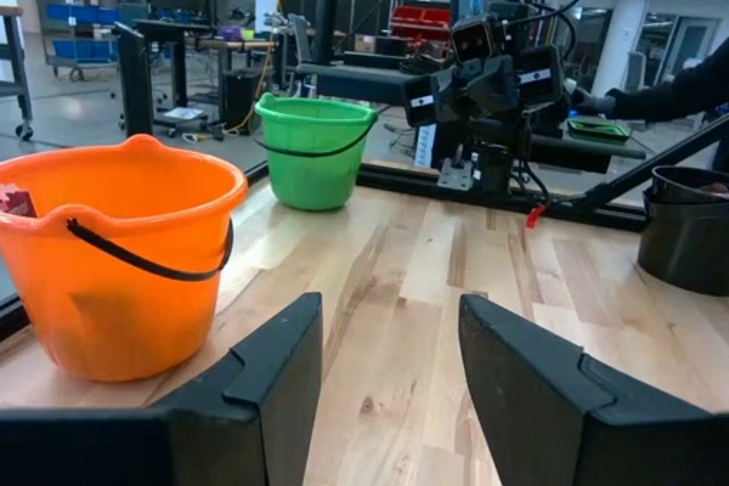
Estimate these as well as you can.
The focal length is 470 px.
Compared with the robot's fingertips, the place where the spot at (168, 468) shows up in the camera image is lower.
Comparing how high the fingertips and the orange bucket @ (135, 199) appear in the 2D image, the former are lower.
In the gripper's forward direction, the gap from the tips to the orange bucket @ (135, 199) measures 27.2 cm.
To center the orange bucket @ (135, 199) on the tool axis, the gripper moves 19.0 cm left and 5.0 cm down.
